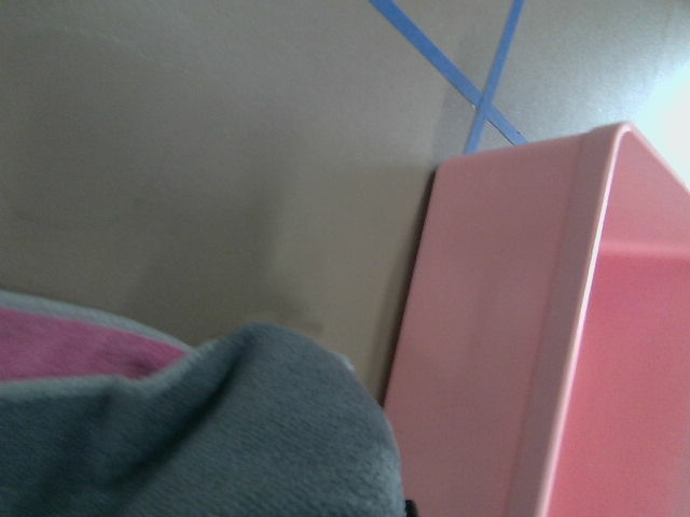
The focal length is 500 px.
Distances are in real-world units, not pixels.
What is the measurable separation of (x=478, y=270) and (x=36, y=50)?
201 mm

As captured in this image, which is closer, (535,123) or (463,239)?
(463,239)

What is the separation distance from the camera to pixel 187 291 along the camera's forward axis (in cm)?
20.1

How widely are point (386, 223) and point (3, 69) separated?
0.17 m

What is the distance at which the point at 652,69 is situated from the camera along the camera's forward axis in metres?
0.46

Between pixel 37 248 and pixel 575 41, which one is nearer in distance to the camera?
pixel 37 248

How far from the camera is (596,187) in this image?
0.21 meters

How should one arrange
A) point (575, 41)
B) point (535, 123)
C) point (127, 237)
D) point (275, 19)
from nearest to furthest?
point (127, 237) → point (275, 19) → point (535, 123) → point (575, 41)

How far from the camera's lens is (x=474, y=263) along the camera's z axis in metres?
0.25

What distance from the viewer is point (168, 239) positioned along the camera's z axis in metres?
0.20

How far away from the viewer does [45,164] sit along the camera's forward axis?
166mm

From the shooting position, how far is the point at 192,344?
20.4 cm

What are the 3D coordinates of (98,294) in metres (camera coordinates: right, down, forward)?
(-0.090, 0.014, 0.180)

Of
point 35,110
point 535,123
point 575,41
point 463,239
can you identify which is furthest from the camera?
point 575,41

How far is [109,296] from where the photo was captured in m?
0.18

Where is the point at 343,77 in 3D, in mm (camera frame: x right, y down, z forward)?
(-1, -87, 239)

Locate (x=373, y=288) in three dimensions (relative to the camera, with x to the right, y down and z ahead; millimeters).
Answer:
(15, 17, 266)

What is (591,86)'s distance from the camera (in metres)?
0.39

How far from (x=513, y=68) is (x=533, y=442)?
0.23m

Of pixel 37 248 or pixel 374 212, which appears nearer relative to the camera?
pixel 37 248

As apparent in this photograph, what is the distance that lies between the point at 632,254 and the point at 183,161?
0.37 metres

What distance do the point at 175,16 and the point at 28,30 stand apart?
0.05 m

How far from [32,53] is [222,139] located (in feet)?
0.23
